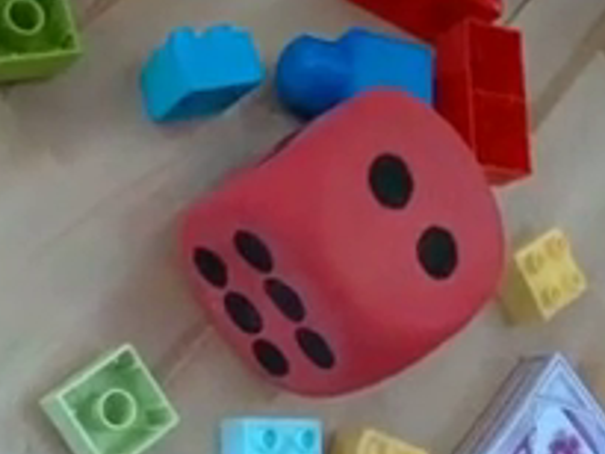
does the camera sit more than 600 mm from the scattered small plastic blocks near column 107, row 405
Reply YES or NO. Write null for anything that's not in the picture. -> NO
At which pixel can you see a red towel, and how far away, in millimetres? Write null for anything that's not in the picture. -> null
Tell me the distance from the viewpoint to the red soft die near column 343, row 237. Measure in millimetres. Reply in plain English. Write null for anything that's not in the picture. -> In this image, the depth of the red soft die near column 343, row 237 is roughly 296 mm.
